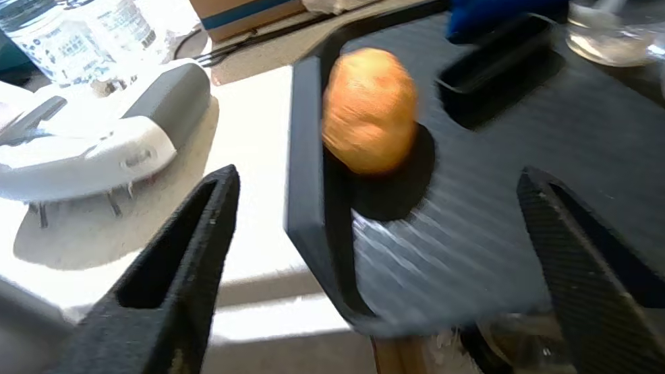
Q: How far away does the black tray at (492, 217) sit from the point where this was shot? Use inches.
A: 10.0 in.
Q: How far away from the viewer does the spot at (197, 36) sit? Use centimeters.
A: 53.7 cm.
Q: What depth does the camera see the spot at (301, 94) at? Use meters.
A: 0.350 m.
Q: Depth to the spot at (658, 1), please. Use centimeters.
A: 26.2 cm.
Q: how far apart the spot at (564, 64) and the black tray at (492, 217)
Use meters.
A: 0.146 m.
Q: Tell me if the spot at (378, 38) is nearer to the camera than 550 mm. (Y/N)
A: Y.
